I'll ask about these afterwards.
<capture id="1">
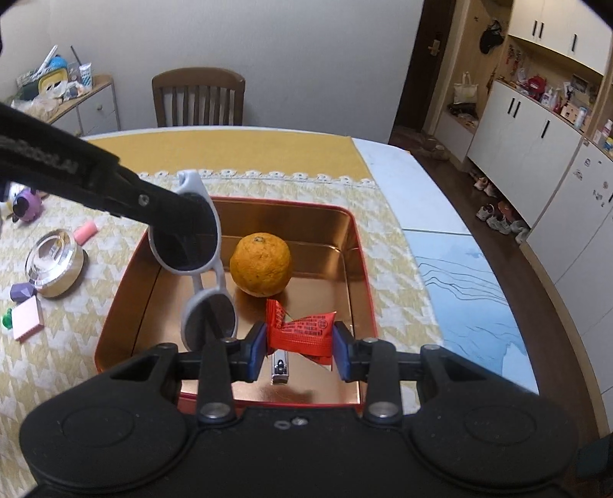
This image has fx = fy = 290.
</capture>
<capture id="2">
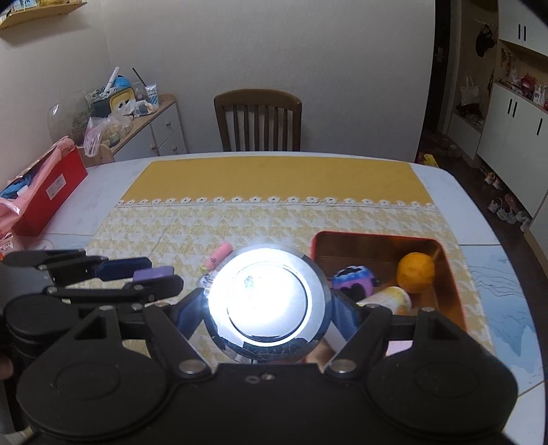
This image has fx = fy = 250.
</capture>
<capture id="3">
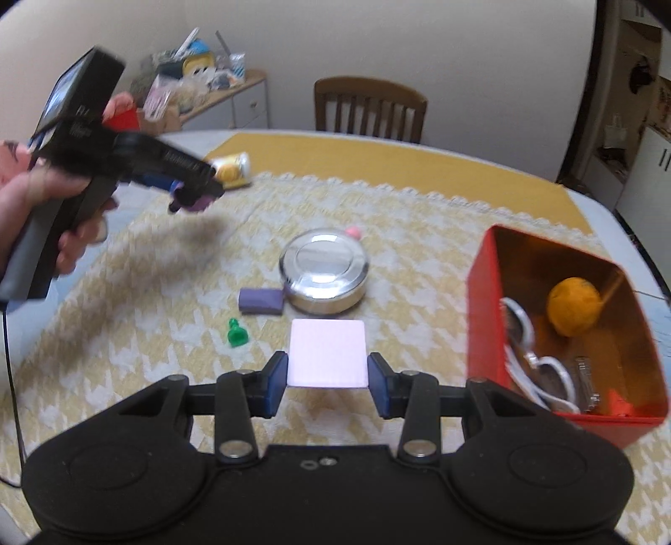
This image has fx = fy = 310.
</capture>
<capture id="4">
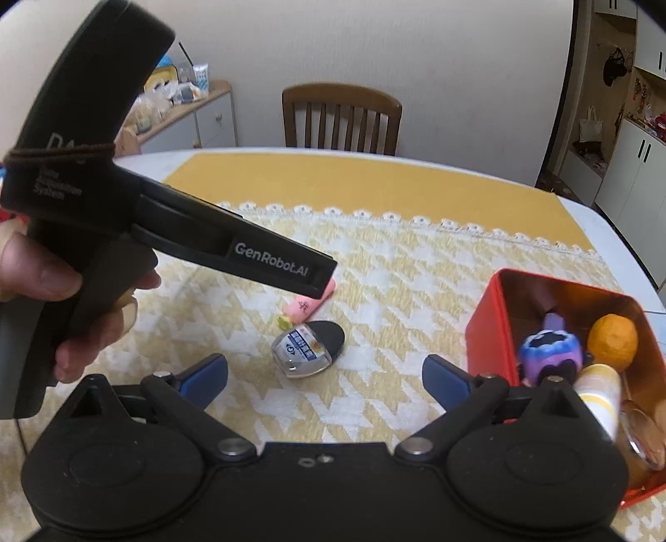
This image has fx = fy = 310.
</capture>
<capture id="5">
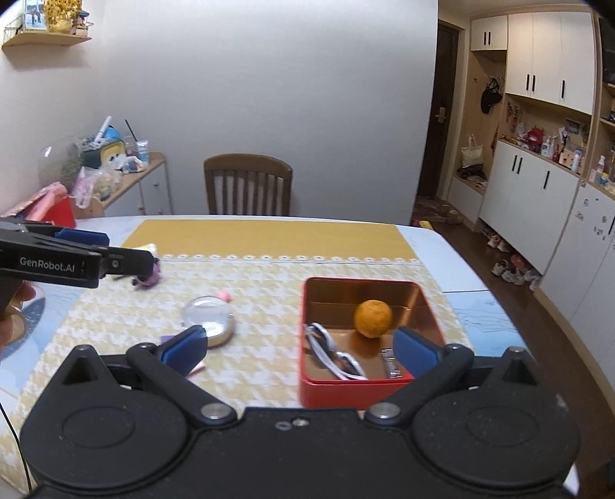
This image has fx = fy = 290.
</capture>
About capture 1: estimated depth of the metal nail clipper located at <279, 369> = 198 mm
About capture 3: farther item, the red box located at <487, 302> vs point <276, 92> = point <276, 92>
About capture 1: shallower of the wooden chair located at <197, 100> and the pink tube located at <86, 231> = the pink tube
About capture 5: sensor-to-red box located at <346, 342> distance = 397 mm
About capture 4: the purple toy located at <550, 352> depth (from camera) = 162 mm
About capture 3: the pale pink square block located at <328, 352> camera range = 146 mm
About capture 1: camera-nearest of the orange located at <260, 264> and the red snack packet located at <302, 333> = the red snack packet
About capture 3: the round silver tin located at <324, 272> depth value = 251 mm
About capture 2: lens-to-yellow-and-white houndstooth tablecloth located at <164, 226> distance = 441 mm
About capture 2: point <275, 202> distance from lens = 467 mm
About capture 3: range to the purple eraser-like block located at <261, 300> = 257 mm
